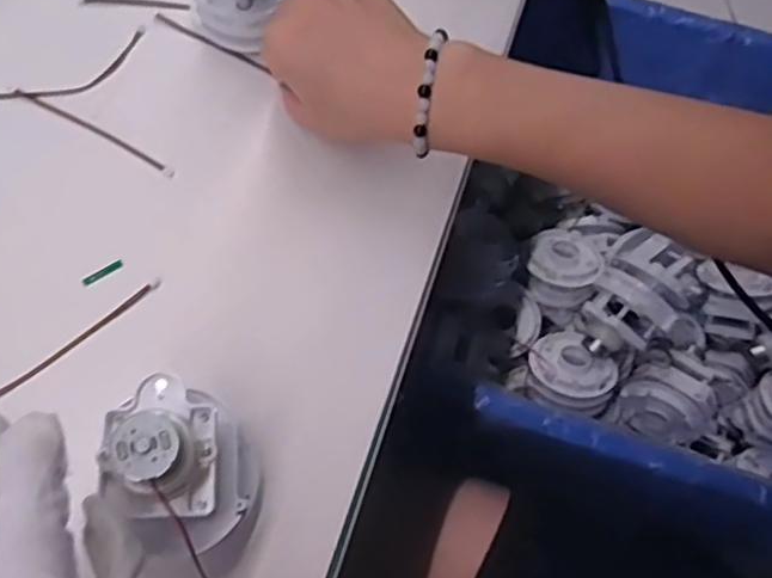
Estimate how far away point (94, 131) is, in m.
0.393
